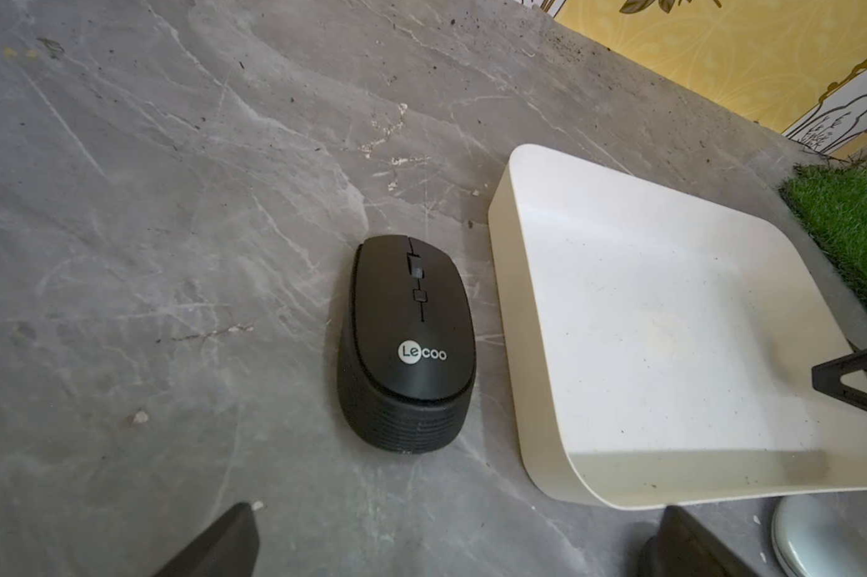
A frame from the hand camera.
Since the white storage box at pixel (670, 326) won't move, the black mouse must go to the right in the image to meet it.
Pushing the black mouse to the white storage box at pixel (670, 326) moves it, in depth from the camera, farther
